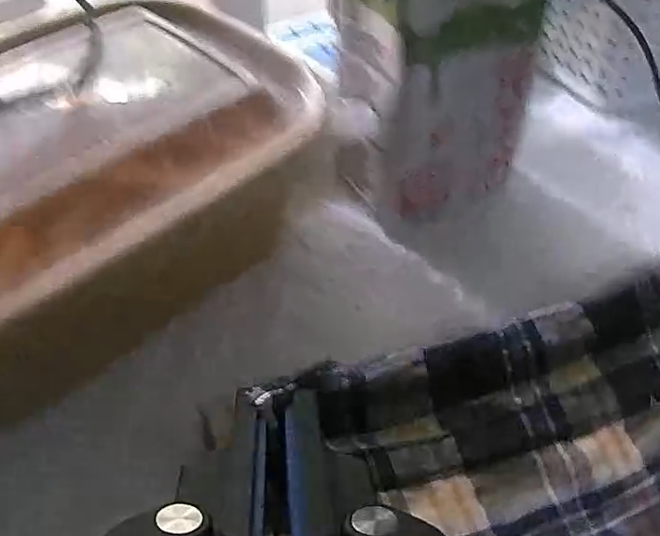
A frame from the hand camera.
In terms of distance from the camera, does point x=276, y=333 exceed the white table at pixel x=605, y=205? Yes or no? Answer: no
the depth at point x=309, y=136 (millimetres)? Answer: 162 mm
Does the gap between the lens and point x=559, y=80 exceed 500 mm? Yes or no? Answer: no
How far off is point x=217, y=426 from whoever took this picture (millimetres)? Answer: 153 mm
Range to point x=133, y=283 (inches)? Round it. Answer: 6 in
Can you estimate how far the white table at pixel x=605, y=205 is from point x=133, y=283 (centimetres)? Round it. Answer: 19 cm
